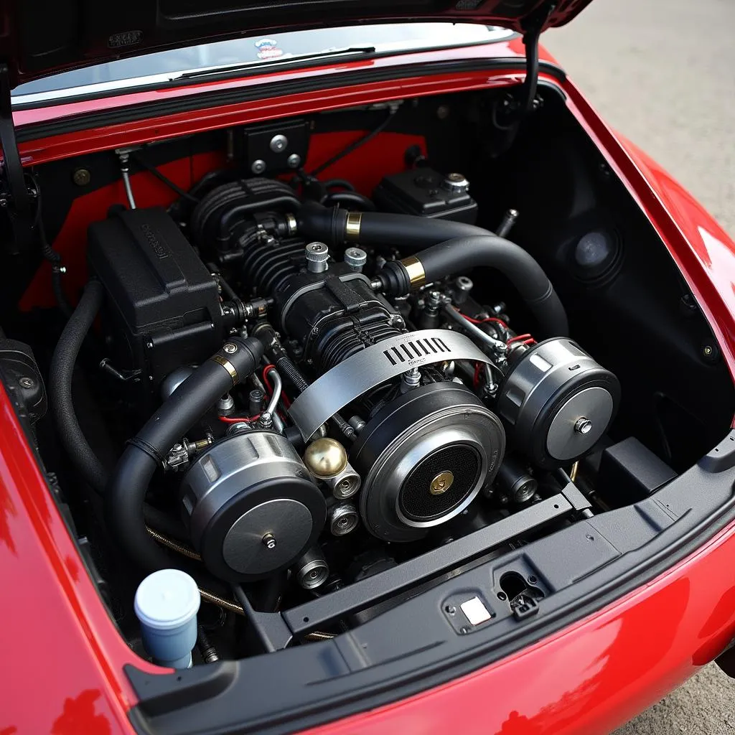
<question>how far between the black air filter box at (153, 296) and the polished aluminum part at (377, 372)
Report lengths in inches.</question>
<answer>I'd say 15.4 in.</answer>
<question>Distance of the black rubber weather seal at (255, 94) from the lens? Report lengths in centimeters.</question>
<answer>I'd estimate 214.6 cm.</answer>
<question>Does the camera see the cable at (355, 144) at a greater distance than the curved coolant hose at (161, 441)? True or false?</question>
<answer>true</answer>
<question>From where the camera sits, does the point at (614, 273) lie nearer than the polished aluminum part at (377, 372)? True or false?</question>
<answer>false</answer>
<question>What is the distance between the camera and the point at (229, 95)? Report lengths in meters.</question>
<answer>About 2.129 m from the camera.</answer>
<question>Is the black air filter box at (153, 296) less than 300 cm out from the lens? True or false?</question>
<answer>true</answer>
